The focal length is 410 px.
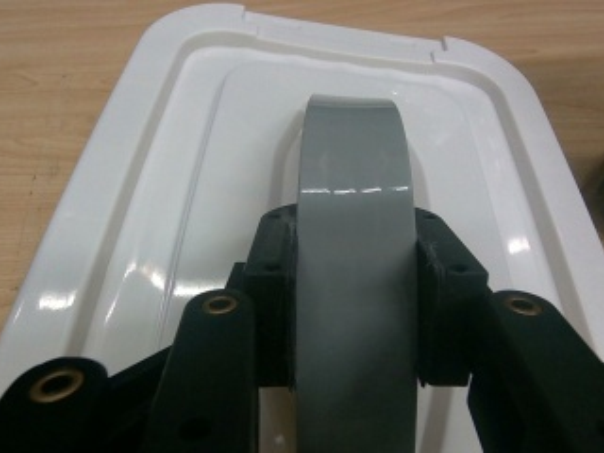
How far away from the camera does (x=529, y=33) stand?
315mm

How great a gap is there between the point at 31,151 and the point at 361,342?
0.714 feet

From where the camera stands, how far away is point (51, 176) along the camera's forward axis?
21.3cm

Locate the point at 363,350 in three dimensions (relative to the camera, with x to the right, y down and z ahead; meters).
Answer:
(0.013, 0.027, 0.088)

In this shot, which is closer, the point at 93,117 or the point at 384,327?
the point at 384,327

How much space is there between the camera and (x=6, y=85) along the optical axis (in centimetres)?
25.1

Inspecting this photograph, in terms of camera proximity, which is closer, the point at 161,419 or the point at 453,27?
the point at 161,419

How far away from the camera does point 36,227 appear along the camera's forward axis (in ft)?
0.64

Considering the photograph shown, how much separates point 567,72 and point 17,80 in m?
0.37

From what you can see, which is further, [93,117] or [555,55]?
[555,55]

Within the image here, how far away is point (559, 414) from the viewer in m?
0.05

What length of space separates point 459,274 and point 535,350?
1.9 centimetres

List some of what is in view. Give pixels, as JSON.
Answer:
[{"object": "white plastic lid", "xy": [144, 218]}, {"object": "roll", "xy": [353, 274]}]

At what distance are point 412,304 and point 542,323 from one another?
27 millimetres

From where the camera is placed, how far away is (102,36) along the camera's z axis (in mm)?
284

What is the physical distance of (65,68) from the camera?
262 mm

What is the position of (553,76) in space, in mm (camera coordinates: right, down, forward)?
(178, -106, 284)

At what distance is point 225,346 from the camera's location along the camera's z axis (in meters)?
0.06
